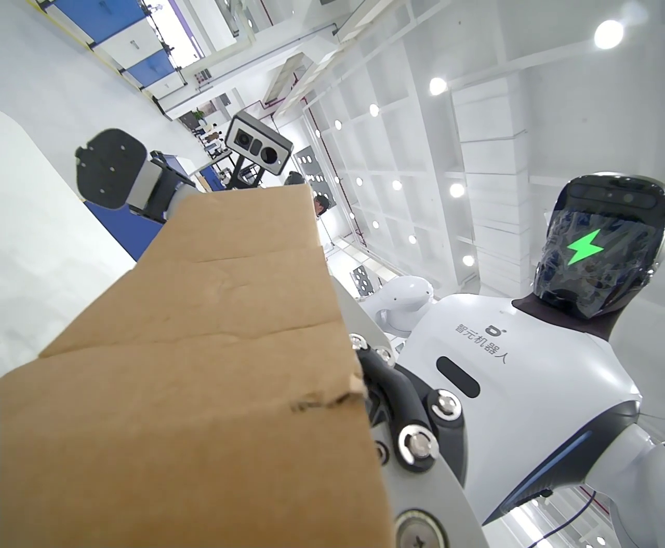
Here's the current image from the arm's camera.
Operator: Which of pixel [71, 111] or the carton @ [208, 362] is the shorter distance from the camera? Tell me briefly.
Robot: It looks like the carton @ [208, 362] is nearer.
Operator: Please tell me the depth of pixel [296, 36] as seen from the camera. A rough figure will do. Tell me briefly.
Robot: I'd say 560 centimetres.
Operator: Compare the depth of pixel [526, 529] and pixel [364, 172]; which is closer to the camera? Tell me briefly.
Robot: That would be pixel [526, 529].
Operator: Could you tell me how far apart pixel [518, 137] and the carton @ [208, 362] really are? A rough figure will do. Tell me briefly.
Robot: Best guess: 637 centimetres.
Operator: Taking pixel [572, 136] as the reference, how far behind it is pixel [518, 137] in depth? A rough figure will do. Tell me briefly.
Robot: It's 71 centimetres deeper.
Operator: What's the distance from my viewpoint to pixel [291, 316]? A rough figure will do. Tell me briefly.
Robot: Its depth is about 7 centimetres.
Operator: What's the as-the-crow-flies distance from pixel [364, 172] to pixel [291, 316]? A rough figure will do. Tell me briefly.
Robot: 829 centimetres
